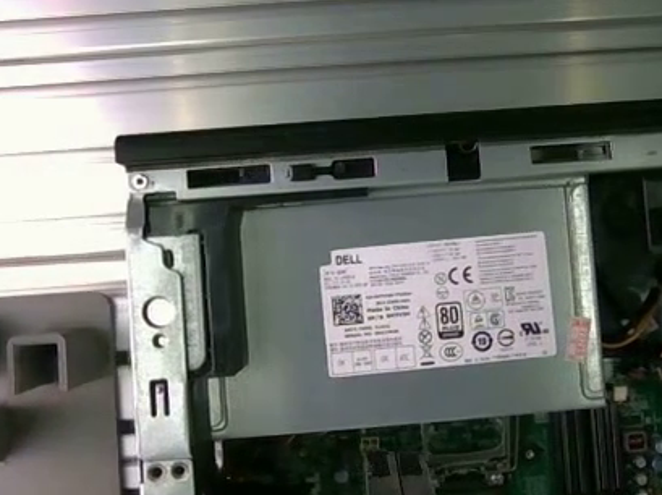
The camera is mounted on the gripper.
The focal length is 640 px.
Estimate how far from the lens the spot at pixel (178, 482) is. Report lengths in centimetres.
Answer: 19.9 cm
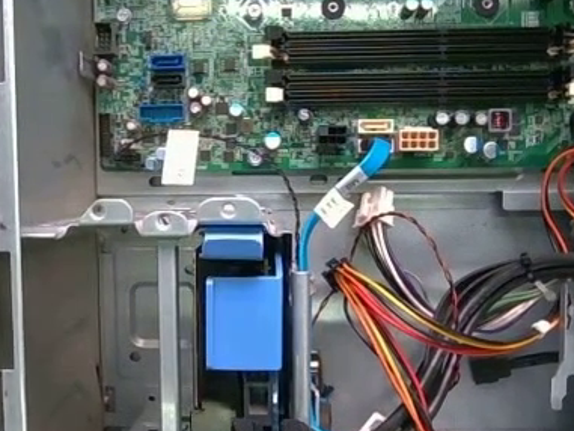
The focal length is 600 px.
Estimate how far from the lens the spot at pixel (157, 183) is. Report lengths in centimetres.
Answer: 30.8 cm
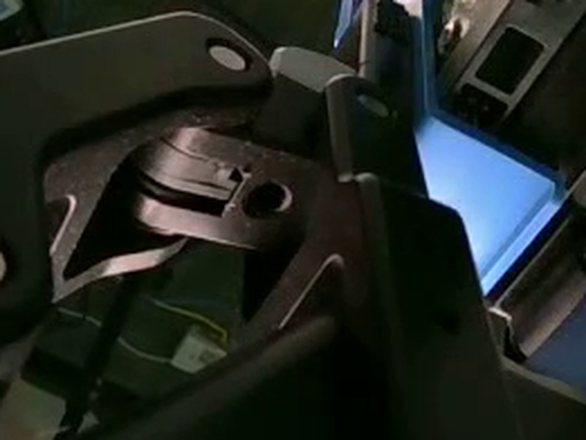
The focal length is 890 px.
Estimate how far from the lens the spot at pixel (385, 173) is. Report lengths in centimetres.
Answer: 10.6 cm
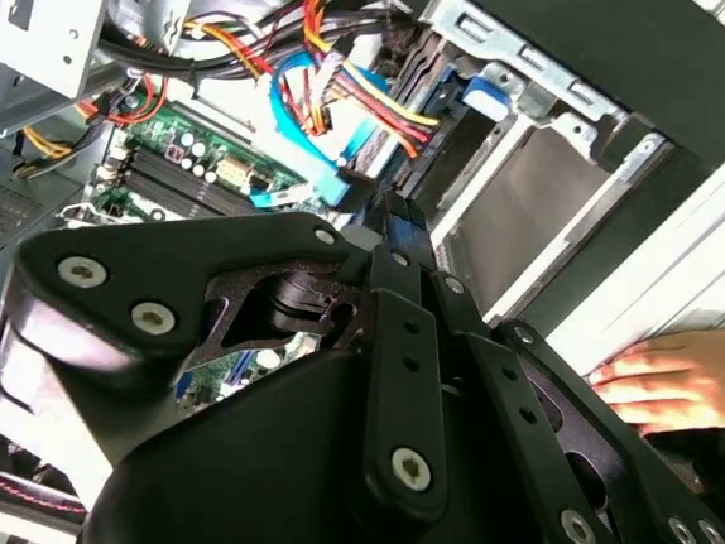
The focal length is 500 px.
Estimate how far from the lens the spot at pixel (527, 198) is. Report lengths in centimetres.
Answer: 30.0 cm
